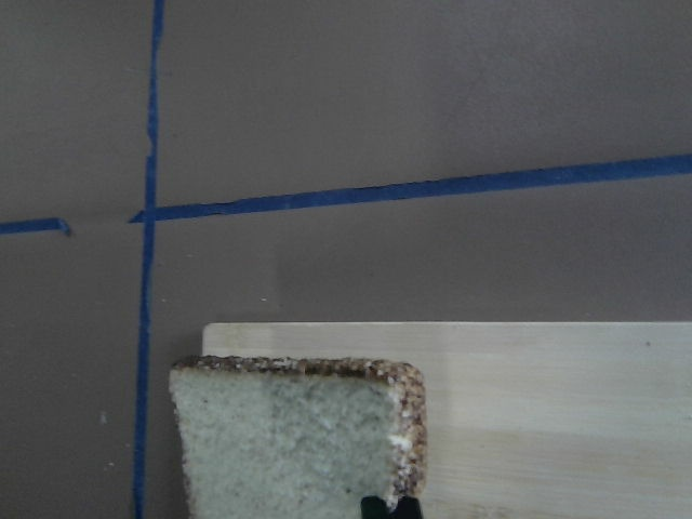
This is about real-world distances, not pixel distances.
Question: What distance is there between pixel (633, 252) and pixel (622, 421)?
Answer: 82 millimeters

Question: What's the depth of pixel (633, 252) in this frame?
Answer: 250 millimeters

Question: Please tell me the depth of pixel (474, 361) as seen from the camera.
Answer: 261 millimeters

